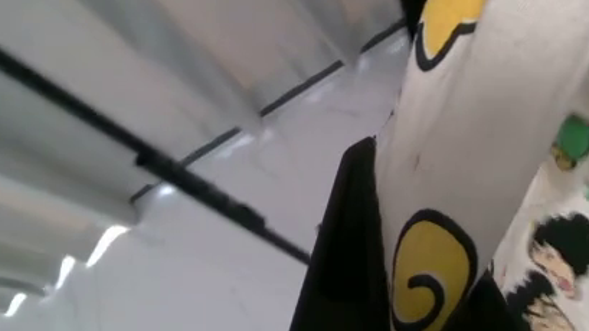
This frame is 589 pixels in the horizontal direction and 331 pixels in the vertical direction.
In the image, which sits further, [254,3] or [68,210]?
[68,210]

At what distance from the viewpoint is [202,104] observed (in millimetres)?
1505

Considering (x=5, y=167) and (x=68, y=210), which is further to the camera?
(x=68, y=210)

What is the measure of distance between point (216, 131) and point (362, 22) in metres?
0.607

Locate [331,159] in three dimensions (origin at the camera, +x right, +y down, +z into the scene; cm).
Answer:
(11.7, -1.9, 142.6)

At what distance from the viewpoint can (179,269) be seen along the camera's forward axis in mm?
1504

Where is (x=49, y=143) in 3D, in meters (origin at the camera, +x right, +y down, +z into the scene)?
(-0.722, -0.066, 1.449)

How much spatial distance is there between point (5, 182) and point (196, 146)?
0.556 metres

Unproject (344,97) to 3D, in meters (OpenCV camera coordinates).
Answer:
(0.166, -0.220, 1.502)

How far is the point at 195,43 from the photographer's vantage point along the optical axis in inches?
54.27

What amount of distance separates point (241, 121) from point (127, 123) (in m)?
0.349

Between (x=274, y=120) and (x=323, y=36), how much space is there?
0.341 m

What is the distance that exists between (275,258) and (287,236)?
0.070m

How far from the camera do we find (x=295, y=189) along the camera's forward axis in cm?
143.7

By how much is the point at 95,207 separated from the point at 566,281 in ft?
5.051

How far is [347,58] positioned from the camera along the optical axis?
1.487 meters

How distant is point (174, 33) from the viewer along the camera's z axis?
132.8 centimetres

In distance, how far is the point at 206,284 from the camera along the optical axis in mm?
1432

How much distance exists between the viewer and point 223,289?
1.394 metres

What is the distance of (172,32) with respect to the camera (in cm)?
132.4

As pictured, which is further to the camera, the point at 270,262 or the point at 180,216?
the point at 180,216
